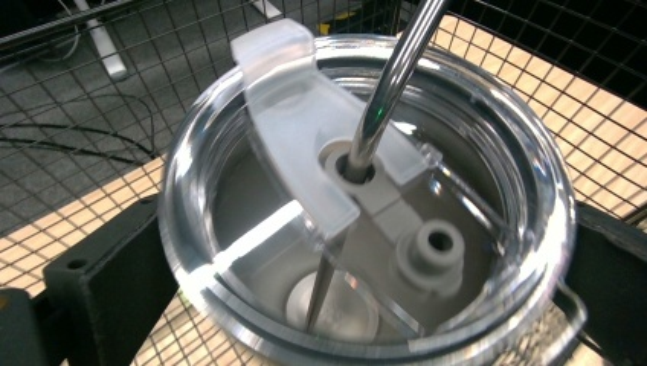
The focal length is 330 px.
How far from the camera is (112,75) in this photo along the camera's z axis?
52.77 inches

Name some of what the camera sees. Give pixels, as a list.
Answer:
- lidded tumbler [366, 206]
